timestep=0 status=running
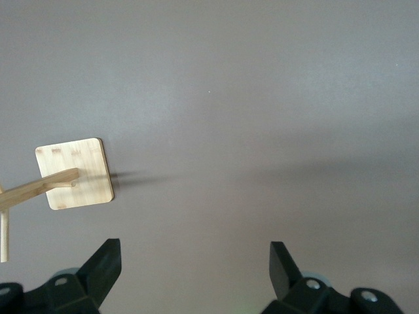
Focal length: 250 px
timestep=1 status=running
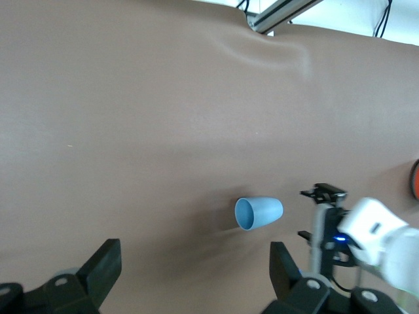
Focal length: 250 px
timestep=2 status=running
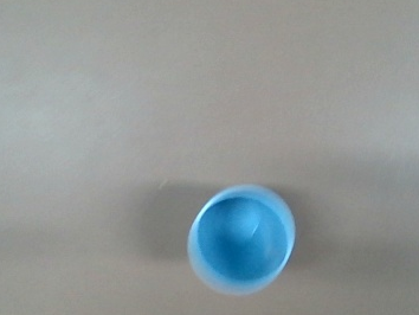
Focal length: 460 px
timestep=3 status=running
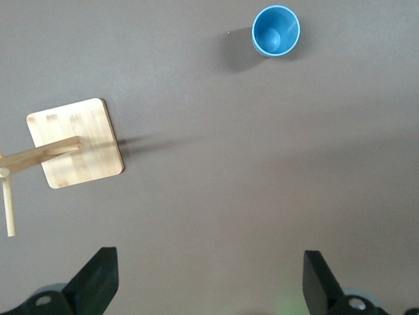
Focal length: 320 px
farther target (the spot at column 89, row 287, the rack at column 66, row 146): The rack at column 66, row 146.
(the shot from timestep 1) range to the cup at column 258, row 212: 574 mm.
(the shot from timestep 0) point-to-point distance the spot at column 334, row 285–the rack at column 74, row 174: 703 mm.
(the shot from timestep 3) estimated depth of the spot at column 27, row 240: 714 mm.
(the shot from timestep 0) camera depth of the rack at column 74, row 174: 581 mm.
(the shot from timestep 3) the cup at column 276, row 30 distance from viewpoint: 586 mm.
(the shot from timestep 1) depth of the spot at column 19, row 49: 445 mm.
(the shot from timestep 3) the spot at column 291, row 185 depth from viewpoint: 656 mm.
